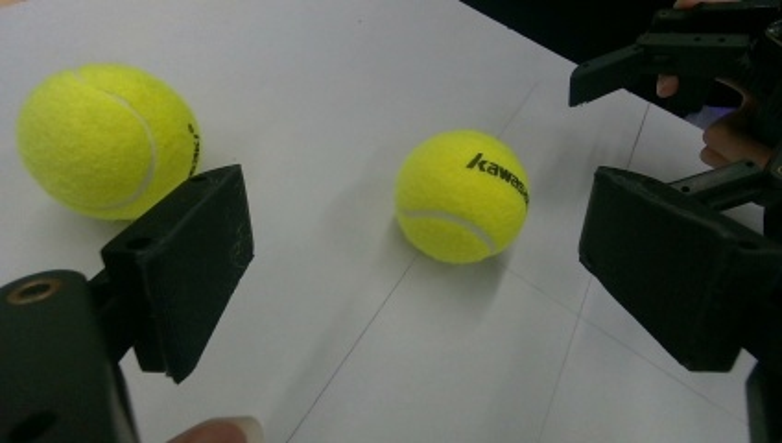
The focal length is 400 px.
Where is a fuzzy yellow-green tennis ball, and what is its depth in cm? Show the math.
Position in the image: (107, 126)
Edges: (42, 188), (167, 87)
Apparent size = sqrt((167 - 42)^2 + (188 - 87)^2) = 161 px
True size ≈ 6.1 cm
Distance = focal length * true size / apparent size = 400 * 6.1 / 161 = 15.2 cm
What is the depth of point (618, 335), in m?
0.220
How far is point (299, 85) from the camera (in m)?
0.271
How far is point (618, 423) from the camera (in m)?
0.192
